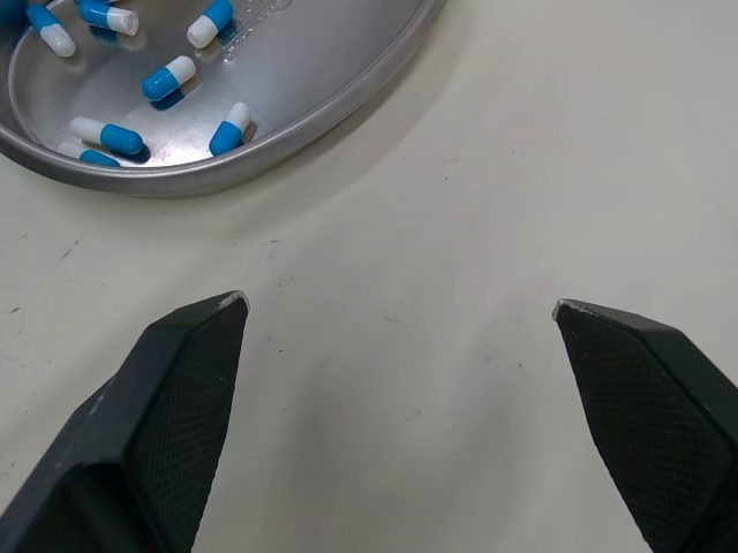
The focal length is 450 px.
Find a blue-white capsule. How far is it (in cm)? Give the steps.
Location: (123, 141)
Edge pixels: (70, 123), (142, 147)
Size in pixels = √((142 − 70)² + (147 − 123)²) = 76 px
Physical size ≈ 2.4 cm
Distance from the camera = focal length × physical size / size in pixels = 450 × 2.4 / 76 = 14.2 cm
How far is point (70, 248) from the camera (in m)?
0.136
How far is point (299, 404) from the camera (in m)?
0.126
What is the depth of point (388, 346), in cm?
13.4
